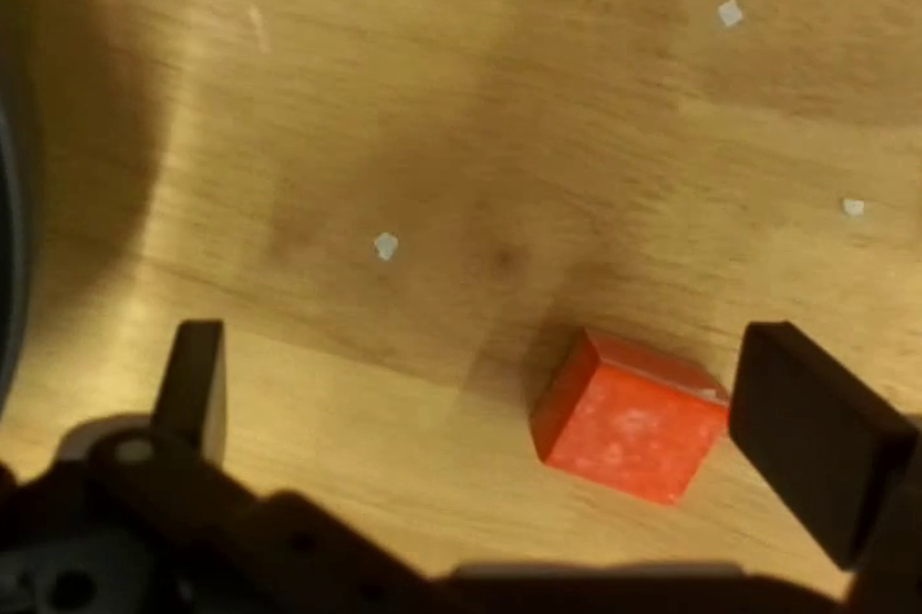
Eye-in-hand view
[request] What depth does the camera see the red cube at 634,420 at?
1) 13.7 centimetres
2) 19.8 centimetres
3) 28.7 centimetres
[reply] 2
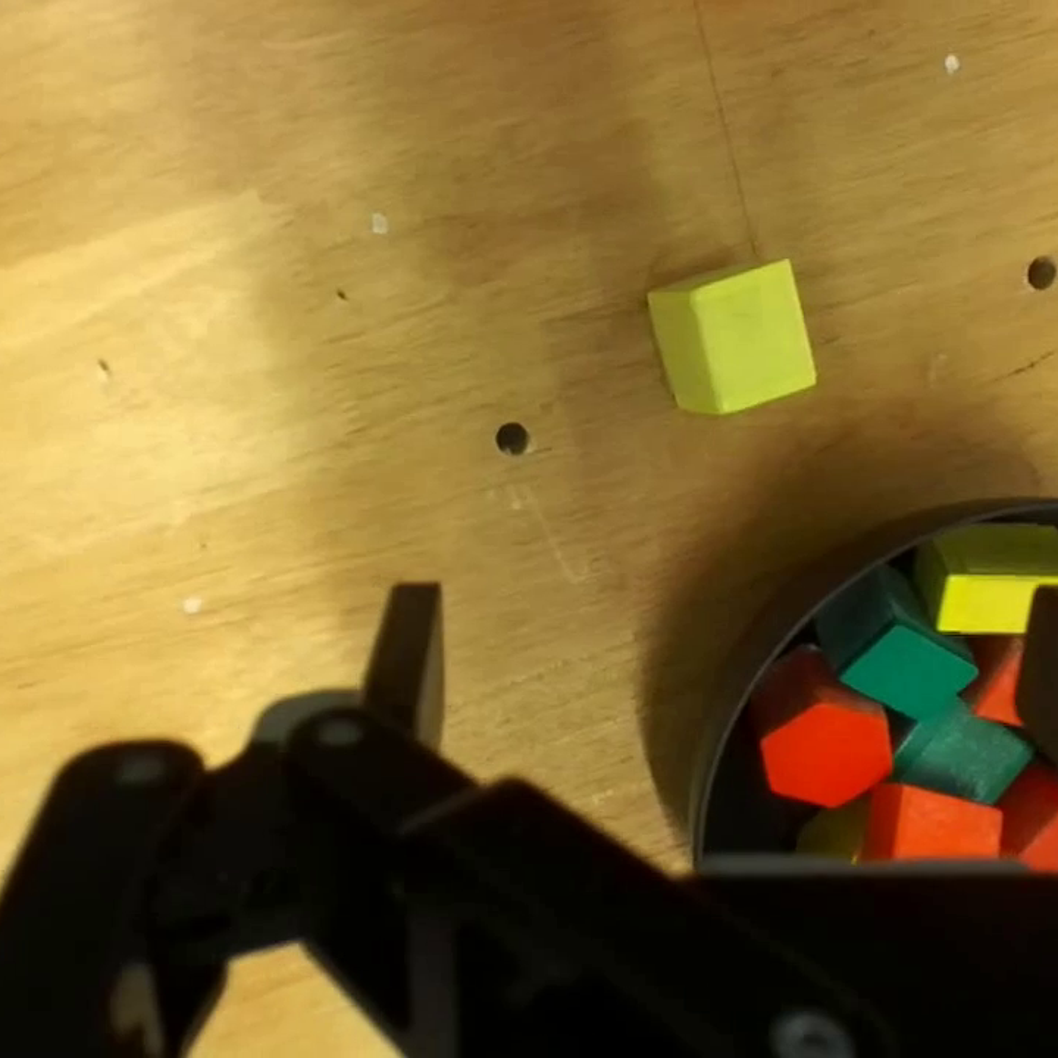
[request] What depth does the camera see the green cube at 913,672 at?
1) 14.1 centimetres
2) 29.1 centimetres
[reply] 2
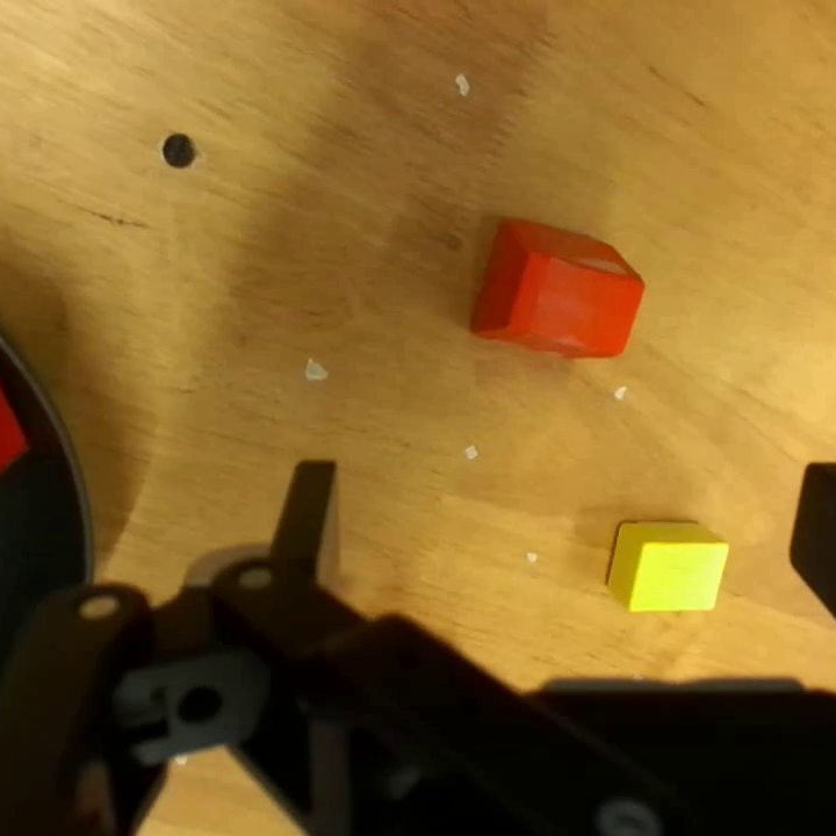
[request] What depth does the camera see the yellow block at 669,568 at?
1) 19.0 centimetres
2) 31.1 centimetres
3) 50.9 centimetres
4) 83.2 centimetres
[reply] 2
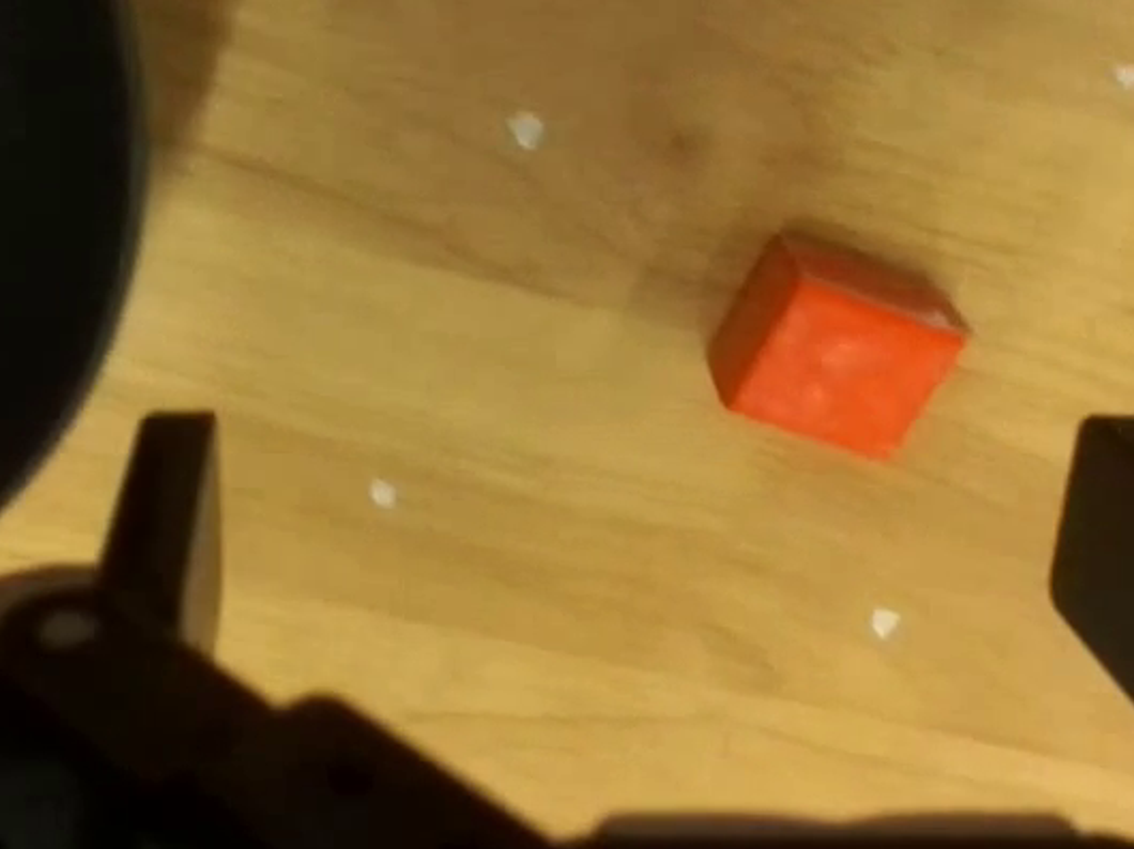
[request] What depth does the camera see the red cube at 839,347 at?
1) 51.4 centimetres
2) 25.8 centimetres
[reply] 2
